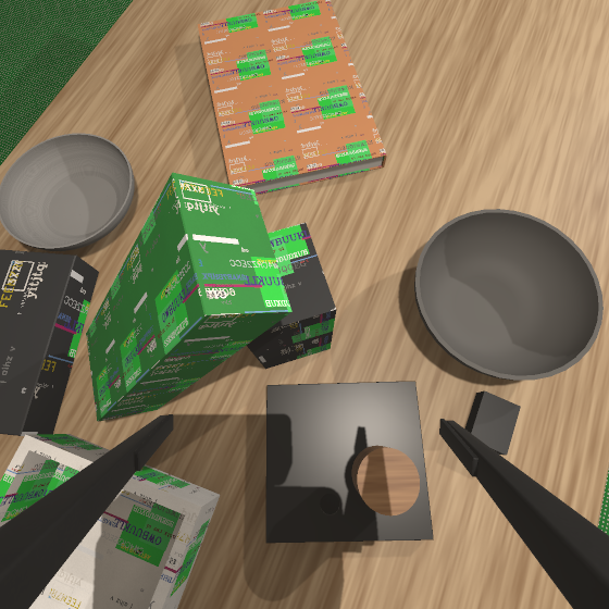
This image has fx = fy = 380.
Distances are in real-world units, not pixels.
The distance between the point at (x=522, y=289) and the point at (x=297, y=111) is 250 millimetres.
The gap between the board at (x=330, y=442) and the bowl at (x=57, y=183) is 180 millimetres.
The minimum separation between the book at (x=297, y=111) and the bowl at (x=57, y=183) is 78 millimetres.
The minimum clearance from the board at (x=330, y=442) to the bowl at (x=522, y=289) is 31 millimetres.
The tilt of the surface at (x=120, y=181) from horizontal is 30°.
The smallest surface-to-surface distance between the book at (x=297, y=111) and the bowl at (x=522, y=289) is 91 millimetres.
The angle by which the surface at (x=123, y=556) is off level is 0°.
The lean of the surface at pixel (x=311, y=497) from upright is 90°.
